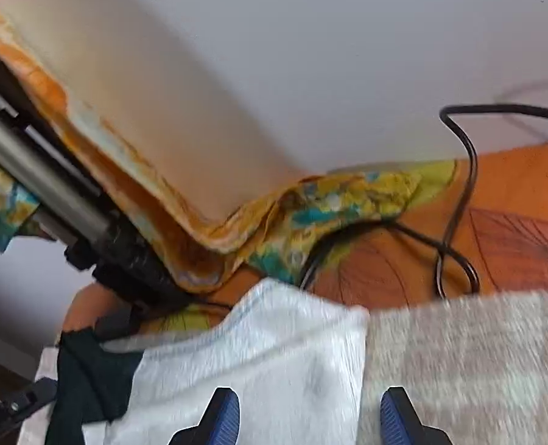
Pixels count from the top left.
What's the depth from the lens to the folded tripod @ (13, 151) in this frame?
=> 15.8 centimeters
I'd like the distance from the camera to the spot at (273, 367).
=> 14.0 centimeters
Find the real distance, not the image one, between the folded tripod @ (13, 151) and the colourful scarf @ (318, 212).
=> 16.3 centimeters
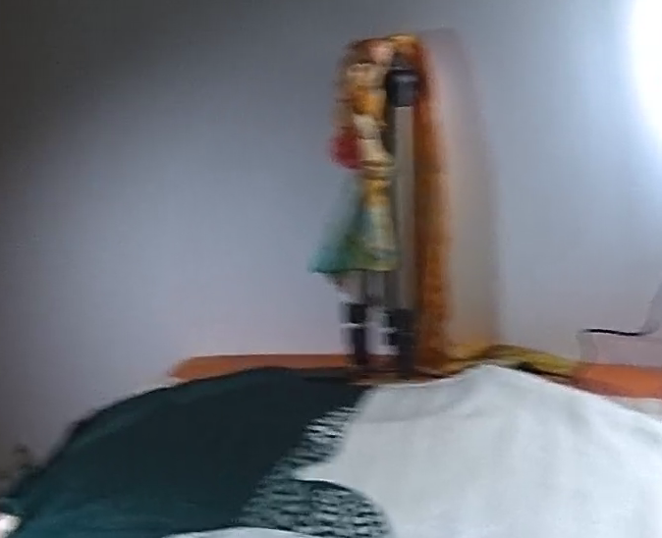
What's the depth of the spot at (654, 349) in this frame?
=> 54.3 centimeters
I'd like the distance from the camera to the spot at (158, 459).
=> 50.1 centimeters
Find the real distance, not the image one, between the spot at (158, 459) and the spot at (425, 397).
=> 25.1 centimeters
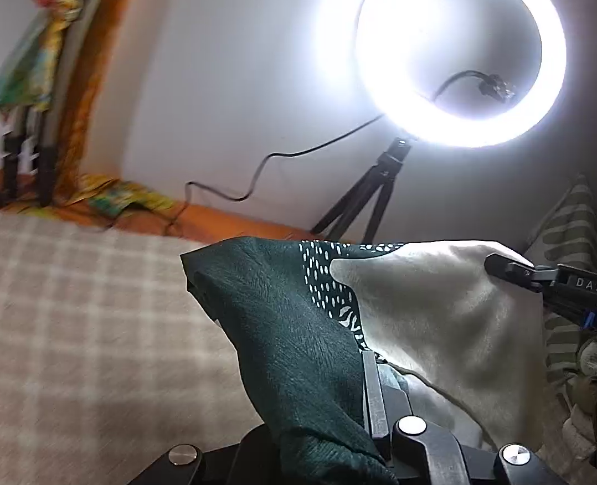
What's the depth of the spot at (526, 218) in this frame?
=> 66.7 centimeters
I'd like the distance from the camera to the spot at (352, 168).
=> 45.2 centimeters
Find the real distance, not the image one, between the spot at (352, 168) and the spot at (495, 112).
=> 20.9 centimeters
